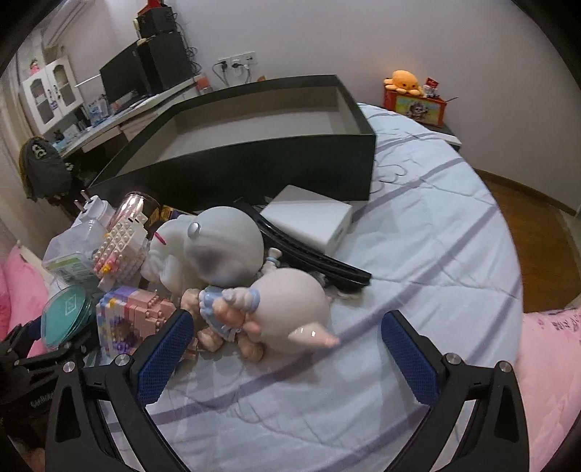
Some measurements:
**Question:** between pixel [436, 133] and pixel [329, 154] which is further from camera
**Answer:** Probably pixel [436, 133].

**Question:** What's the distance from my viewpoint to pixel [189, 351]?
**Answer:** It's roughly 10.7 cm from the lens.

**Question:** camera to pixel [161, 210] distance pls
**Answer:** It's 17.3 cm away.

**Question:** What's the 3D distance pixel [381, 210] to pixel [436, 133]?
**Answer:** Straight line: 109.8 cm.

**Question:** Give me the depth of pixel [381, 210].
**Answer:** 15.6 cm from the camera.

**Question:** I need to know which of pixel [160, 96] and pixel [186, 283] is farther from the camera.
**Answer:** pixel [160, 96]

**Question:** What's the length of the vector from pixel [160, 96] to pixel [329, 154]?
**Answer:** I get 115.5 cm.

